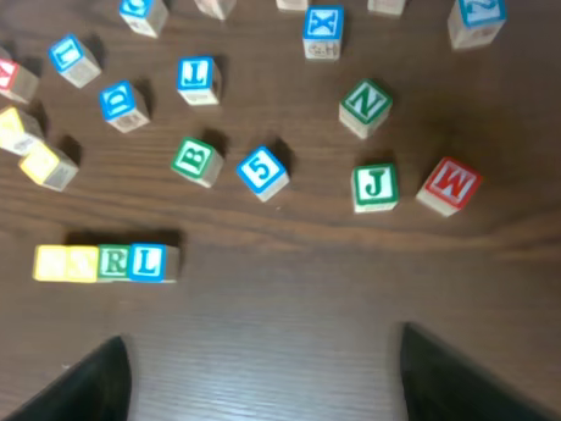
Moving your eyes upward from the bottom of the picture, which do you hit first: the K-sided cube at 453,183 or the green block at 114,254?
The green block
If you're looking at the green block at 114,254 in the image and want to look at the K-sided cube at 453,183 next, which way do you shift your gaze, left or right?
Right
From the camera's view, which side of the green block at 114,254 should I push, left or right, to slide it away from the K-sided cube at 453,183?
Right
